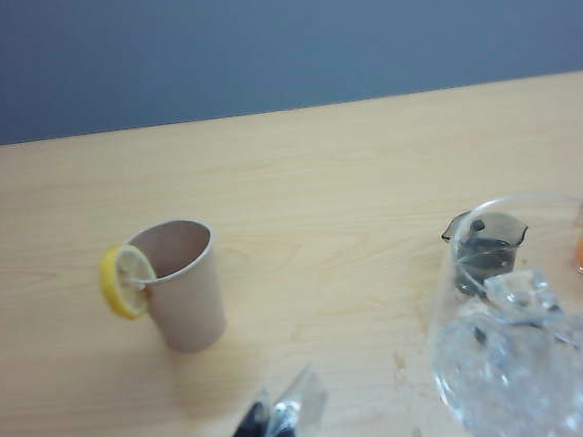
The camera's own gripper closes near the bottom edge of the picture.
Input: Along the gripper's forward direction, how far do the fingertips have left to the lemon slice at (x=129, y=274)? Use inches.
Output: 8.3 inches
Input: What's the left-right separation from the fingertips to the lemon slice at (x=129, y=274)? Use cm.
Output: Left by 12.2 centimeters
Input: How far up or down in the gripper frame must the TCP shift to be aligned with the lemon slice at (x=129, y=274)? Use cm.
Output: Down by 10.7 centimeters
